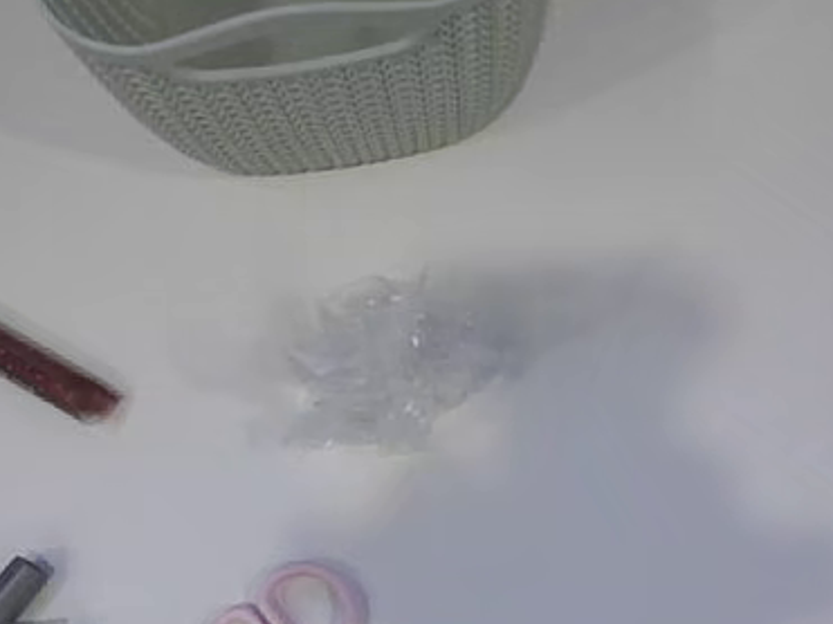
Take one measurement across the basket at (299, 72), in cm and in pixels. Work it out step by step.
True size ≈ 14.0 cm
Edge pixels: (93, 74), (526, 74)
Size in the image = 526 - 93 = 433 px
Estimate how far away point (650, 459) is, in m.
0.35
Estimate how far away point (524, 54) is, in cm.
36.6
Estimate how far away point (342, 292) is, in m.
0.38
